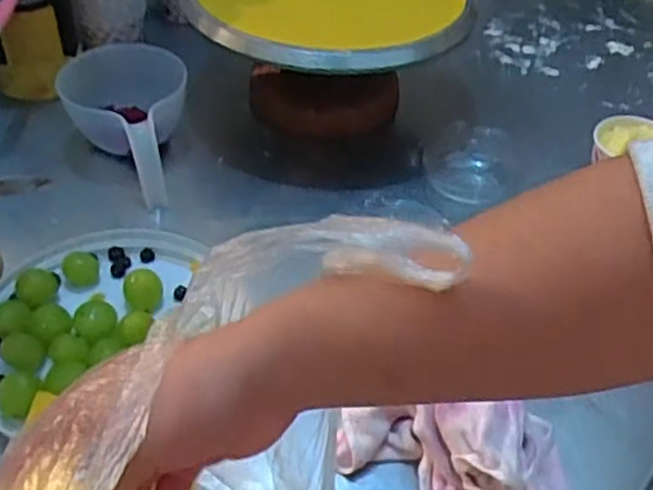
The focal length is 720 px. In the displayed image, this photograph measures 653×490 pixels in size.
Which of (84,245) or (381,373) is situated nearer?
(381,373)

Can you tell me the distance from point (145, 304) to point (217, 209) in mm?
130

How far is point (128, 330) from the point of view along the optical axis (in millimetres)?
526

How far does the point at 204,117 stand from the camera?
756mm

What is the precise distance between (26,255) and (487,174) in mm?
432

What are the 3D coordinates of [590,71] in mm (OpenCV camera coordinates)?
(331, -217, 898)

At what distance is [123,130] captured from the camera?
2.145 ft

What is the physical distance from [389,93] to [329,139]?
81 millimetres

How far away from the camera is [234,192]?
0.698 meters

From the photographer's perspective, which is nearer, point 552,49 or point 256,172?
point 256,172

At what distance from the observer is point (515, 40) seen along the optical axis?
945 mm

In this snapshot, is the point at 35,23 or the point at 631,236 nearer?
the point at 631,236

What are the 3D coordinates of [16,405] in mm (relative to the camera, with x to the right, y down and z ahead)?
(-211, 109, 495)

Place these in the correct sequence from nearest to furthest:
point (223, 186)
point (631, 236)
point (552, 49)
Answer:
point (631, 236), point (223, 186), point (552, 49)

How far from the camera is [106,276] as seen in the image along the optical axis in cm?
59.2

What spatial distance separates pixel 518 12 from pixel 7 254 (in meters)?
0.741

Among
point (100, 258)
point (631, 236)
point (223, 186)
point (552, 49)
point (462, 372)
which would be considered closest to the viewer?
point (631, 236)

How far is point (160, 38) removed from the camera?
0.836 metres

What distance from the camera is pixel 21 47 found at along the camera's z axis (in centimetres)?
72.9

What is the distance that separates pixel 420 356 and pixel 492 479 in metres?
0.207

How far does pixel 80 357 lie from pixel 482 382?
0.331 metres

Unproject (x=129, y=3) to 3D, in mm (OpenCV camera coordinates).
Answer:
(-214, -263, 786)

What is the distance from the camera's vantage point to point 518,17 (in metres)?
0.994
